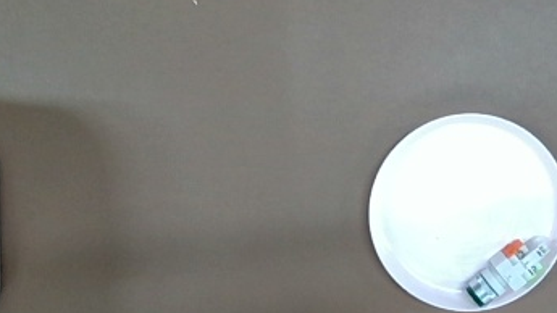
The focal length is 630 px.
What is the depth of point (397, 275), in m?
0.59
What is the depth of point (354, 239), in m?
0.60
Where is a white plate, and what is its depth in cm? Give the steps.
Pixel: (472, 184)
Edges: (469, 115), (469, 310)
Size in pixels = 310 − 115 = 195 px
True size ≈ 18.3 cm
Depth = focal length × true size / size in pixels = 630 × 18.3 / 195 = 59.1 cm
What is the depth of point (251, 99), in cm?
58.8
